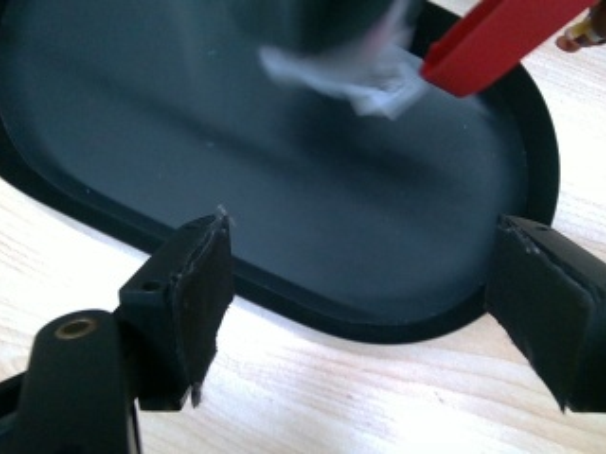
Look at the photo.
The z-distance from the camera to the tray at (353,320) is twenty-one centimetres.
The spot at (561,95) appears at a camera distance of twenty centimetres.
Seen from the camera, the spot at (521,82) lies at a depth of nineteen centimetres.
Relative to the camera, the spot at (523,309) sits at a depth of eight centimetres.
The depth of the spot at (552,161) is eighteen centimetres.
